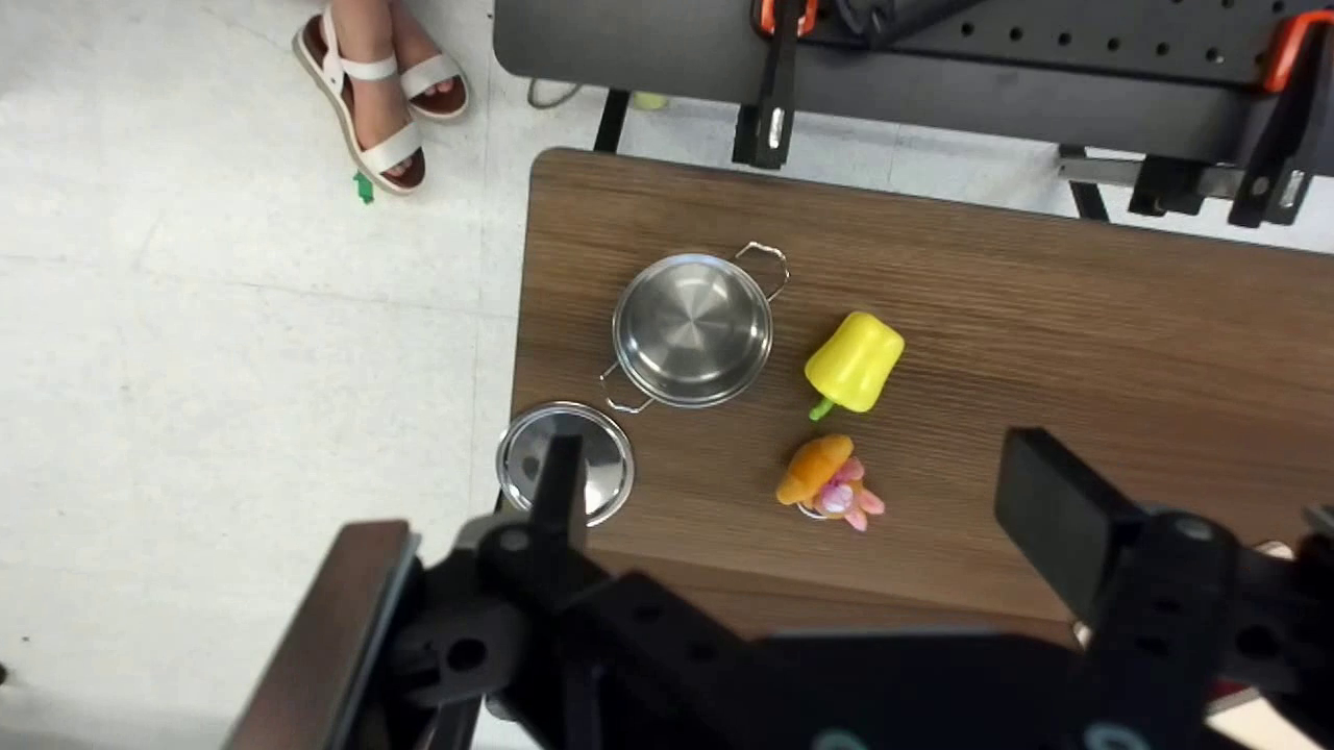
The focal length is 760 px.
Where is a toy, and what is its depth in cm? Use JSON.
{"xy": [821, 485], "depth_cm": 52.3}
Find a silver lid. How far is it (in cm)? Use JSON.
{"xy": [563, 418], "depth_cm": 53.8}
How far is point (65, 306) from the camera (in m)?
1.328
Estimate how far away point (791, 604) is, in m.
0.582
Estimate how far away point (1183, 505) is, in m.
0.534
